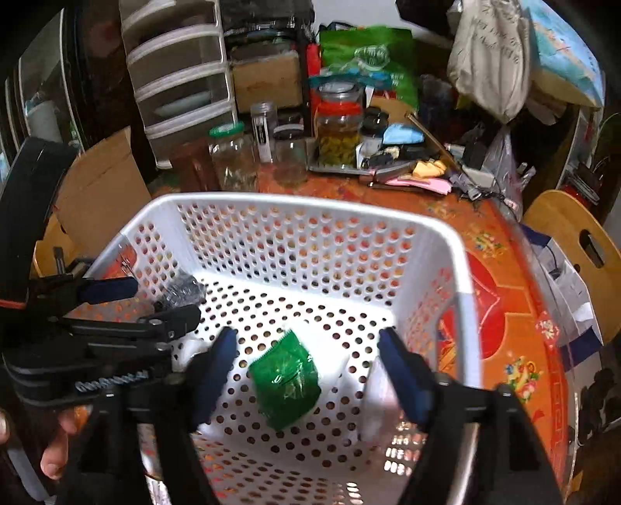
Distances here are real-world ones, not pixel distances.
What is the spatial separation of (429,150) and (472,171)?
0.407ft

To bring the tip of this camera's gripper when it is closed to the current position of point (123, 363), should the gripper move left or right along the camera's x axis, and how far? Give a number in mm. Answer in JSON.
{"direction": "left", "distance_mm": 76}

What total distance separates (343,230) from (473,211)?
350 mm

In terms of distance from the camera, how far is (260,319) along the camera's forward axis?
249mm

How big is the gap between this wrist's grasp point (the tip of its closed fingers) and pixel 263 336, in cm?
12.1

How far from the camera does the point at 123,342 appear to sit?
7.7cm

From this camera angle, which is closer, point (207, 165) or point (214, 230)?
point (214, 230)

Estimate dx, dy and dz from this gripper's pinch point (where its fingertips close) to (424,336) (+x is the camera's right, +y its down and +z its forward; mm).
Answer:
(90, 17, 35)

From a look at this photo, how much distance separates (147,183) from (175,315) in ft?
2.12

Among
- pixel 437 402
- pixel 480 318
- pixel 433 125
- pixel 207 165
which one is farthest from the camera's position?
pixel 433 125

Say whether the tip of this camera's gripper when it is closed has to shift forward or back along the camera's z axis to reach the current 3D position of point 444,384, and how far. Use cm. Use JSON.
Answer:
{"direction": "back", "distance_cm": 5.9}

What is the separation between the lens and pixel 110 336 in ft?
0.24

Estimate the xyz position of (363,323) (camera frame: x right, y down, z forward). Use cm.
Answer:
(5.8, 5.8, 23.8)

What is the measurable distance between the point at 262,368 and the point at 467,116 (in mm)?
1020

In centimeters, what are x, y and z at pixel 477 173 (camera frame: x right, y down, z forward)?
(39.2, -21.4, 41.5)

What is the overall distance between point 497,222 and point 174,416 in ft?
1.72

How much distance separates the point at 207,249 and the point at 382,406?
25.0 centimetres

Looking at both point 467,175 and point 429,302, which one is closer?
point 429,302

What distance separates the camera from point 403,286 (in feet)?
0.71

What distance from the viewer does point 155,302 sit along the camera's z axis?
0.24 metres

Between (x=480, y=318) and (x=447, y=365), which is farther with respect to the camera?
(x=480, y=318)

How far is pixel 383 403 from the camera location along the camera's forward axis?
0.16 m

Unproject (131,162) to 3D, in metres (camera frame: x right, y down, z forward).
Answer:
(-0.379, -0.224, 0.372)

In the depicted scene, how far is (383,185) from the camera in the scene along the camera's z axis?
1.374 ft

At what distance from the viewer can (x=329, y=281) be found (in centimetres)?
25.0

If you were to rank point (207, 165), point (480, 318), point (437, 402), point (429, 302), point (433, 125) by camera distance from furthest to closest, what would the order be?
point (433, 125), point (207, 165), point (480, 318), point (429, 302), point (437, 402)

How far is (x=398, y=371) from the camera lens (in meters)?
0.09
